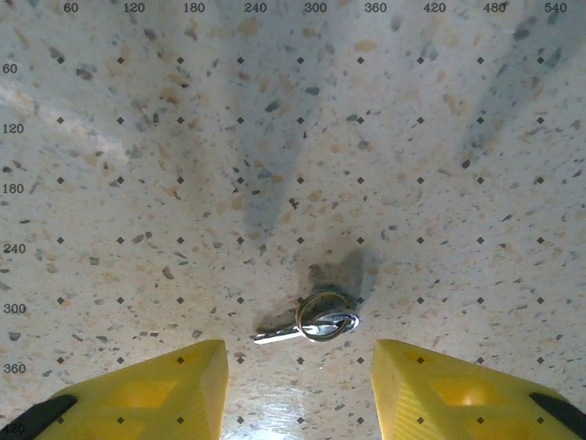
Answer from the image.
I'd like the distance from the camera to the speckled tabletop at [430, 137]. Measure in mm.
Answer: 78 millimetres
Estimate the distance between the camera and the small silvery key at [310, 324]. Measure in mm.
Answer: 102 millimetres
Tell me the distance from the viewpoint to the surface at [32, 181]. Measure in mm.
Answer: 73 millimetres
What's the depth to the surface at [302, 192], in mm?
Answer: 81 millimetres
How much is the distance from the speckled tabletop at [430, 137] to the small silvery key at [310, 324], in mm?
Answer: 59 millimetres
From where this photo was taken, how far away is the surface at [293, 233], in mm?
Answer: 87 millimetres
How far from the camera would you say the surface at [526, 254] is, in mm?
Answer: 100 millimetres
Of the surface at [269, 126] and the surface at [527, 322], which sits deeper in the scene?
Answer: the surface at [527, 322]
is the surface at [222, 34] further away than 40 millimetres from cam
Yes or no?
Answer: yes
